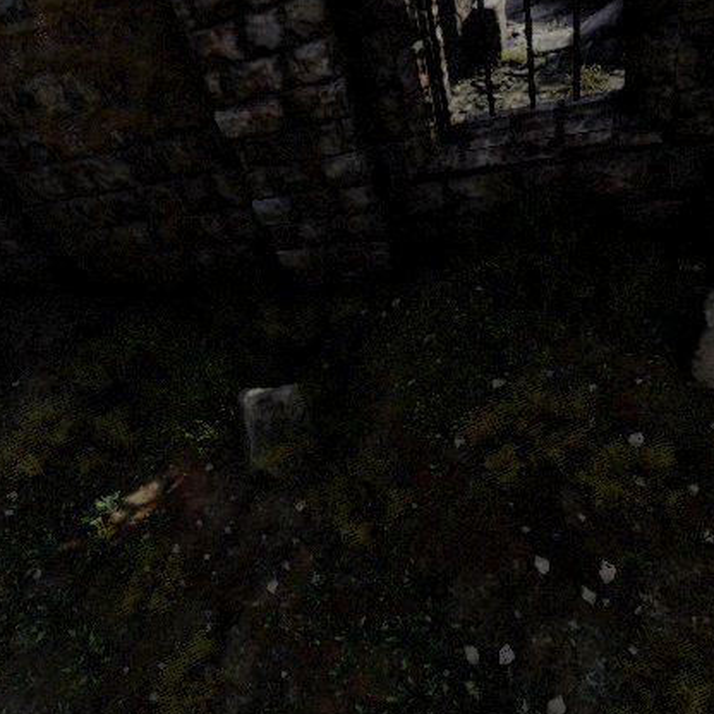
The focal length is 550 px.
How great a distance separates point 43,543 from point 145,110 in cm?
461

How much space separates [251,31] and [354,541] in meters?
4.35

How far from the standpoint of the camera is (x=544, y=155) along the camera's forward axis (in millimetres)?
5131

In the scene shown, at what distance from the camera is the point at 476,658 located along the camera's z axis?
3.77 meters

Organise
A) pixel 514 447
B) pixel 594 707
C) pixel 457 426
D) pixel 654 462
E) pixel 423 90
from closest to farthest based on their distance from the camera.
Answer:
pixel 594 707
pixel 654 462
pixel 514 447
pixel 457 426
pixel 423 90

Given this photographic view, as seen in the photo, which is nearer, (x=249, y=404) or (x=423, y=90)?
(x=423, y=90)

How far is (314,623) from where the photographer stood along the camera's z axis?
4.31 m

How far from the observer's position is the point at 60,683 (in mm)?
4368

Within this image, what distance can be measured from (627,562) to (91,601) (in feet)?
14.6

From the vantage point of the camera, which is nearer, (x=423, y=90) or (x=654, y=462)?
(x=654, y=462)

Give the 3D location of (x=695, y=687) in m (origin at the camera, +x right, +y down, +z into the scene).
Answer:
(1.76, 1.74, 2.98)

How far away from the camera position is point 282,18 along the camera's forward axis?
452 cm

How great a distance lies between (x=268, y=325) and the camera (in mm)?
6517

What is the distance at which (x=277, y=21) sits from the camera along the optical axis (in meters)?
4.55

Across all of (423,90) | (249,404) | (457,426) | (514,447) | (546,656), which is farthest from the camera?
(249,404)

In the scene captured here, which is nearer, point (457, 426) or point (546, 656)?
point (546, 656)

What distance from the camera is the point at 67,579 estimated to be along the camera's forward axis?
5.05 meters

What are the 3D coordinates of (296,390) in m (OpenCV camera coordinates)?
(-0.66, 0.36, 5.67)

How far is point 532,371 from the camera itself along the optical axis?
4.56 m

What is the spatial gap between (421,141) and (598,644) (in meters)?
4.37

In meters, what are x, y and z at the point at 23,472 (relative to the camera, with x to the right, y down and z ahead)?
(-3.68, 1.28, 5.75)

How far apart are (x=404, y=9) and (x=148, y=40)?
2.49m

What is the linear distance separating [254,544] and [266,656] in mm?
955
